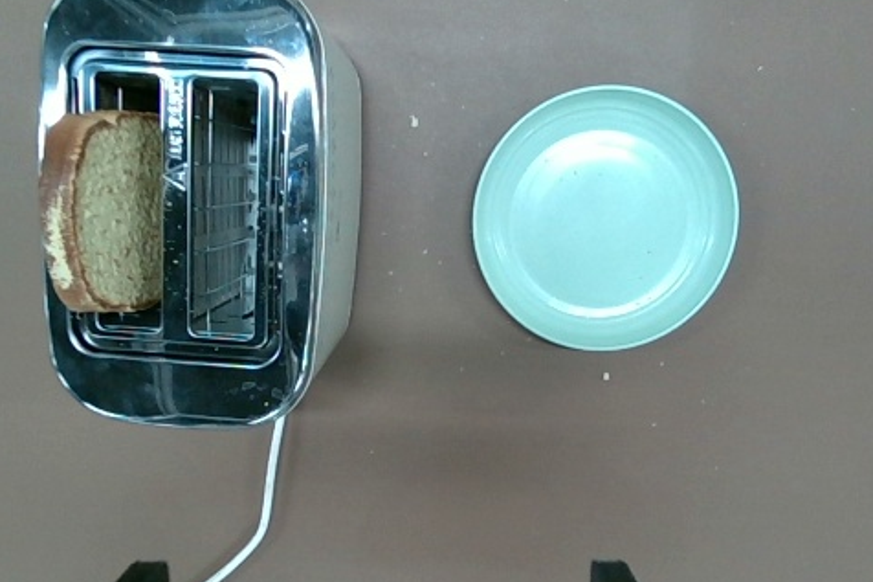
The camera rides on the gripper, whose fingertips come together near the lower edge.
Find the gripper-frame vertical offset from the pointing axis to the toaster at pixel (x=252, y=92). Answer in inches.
6.2in up
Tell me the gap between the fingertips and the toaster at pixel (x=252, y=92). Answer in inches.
around 11.3in
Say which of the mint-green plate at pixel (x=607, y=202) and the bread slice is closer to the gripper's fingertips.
the bread slice
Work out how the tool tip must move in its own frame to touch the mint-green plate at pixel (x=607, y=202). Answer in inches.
5.8in to the right / 4.3in up / 15.5in forward
